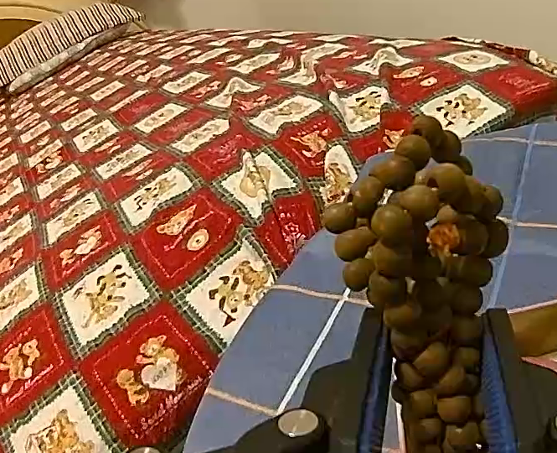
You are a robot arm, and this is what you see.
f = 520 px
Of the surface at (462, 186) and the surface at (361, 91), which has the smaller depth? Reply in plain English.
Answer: That's the surface at (462, 186).
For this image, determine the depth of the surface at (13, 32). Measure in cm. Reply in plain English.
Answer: Its depth is about 179.5 cm.
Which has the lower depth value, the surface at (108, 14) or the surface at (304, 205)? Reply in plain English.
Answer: Should be the surface at (304, 205).
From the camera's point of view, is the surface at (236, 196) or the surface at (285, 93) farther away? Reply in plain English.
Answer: The surface at (285, 93).
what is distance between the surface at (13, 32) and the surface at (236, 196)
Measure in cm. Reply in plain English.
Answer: Estimated: 185.1 cm.
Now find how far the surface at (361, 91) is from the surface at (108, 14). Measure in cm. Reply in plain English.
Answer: Somewhere around 151.1 cm.
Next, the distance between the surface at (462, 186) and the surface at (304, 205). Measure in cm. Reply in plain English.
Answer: Around 34.5 cm, point to point.
